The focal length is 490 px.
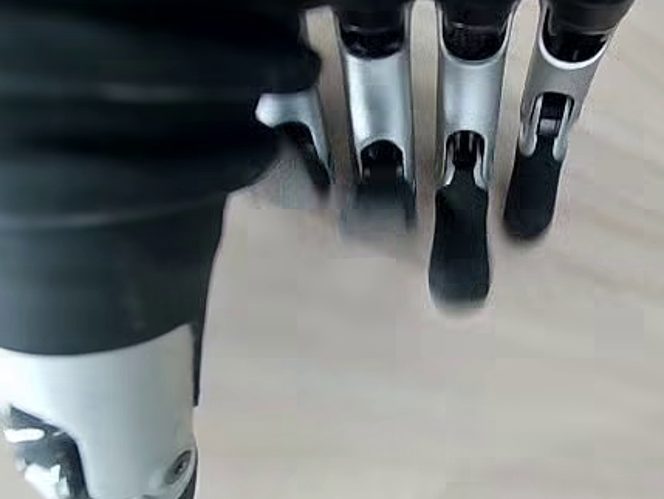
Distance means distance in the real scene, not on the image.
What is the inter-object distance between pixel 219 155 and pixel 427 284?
0.123 metres

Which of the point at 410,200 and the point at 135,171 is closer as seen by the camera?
the point at 135,171

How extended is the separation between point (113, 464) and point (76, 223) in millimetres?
28

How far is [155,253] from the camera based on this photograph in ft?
0.150

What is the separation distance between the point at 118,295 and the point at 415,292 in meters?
0.128

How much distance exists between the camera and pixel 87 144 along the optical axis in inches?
1.56

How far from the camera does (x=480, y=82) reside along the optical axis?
122mm

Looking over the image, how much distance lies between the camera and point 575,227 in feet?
0.596

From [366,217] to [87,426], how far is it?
0.110 m

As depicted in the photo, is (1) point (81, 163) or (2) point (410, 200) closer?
(1) point (81, 163)

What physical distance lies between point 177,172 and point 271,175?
9.8cm

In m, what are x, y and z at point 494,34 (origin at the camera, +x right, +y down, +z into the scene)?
(0.040, -0.053, 0.118)

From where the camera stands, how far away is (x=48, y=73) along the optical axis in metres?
0.037

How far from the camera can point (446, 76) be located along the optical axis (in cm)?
12.4

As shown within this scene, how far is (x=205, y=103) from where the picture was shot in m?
0.044

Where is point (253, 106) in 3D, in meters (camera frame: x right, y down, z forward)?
(-0.008, -0.014, 0.050)

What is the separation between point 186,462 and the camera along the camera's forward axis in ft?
0.205

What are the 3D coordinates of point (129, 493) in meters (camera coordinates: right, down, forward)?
(-0.023, 0.028, 0.057)

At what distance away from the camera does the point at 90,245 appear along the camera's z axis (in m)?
0.042

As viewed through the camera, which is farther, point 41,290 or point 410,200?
point 410,200
